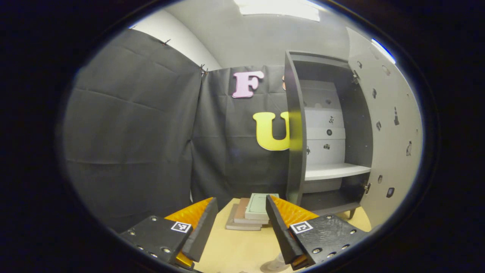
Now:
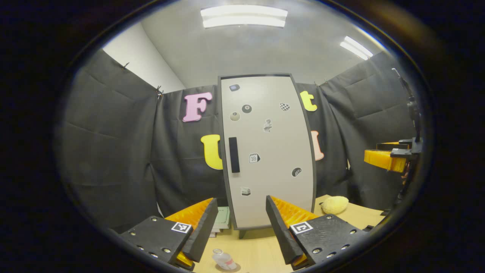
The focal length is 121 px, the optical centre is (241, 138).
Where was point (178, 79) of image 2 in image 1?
[217, 61]
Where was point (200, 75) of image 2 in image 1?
[241, 58]
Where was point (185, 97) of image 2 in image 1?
[235, 74]
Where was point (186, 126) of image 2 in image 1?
[237, 102]
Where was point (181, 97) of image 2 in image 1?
[229, 74]
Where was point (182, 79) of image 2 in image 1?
[220, 62]
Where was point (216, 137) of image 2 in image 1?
[270, 115]
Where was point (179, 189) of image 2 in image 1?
[221, 170]
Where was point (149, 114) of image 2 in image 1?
[192, 89]
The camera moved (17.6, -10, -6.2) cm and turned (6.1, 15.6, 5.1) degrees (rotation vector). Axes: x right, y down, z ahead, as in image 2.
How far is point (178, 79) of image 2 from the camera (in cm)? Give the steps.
In image 1: (217, 61)
Lens distortion: too large to triangulate
Estimated depth ≈ 232.7 cm
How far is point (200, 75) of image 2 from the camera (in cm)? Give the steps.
In image 1: (241, 58)
Lens distortion: too large to triangulate
Estimated depth ≈ 236.7 cm
